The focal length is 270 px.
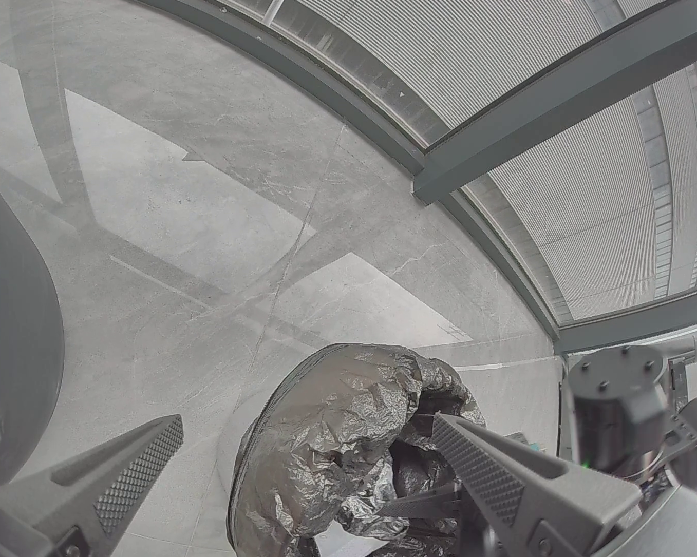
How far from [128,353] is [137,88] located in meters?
0.461

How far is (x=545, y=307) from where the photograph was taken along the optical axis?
4.170 ft

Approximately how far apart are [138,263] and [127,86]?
0.351 meters

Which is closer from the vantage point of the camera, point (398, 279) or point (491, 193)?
point (398, 279)

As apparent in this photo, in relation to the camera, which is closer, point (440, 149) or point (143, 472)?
point (143, 472)

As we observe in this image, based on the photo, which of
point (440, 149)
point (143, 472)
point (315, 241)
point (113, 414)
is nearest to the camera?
point (143, 472)

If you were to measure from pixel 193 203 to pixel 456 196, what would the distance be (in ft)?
2.536

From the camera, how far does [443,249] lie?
76.8cm

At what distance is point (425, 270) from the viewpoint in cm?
67.6

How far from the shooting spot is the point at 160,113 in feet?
1.130

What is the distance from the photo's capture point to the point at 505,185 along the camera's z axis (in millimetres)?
825

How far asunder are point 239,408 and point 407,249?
0.508 m

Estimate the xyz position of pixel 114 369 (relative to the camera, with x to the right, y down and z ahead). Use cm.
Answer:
(-27.1, 10.8, 22.9)

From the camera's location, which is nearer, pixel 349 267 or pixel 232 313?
pixel 232 313

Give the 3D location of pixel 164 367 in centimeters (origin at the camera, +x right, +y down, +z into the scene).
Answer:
(-22.4, 11.0, 26.9)

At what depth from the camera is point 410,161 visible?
754mm

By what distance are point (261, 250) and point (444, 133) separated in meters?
0.674

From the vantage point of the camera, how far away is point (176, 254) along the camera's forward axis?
1.034 ft

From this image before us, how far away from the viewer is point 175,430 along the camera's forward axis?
0.249 ft

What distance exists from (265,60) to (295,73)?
8.5 centimetres

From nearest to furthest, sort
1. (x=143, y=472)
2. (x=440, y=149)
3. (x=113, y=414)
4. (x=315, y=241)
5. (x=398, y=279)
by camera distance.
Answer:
(x=143, y=472), (x=113, y=414), (x=315, y=241), (x=398, y=279), (x=440, y=149)

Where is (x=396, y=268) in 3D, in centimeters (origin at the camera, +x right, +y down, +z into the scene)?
(10.7, -2.3, 60.1)

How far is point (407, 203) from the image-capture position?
2.358 ft
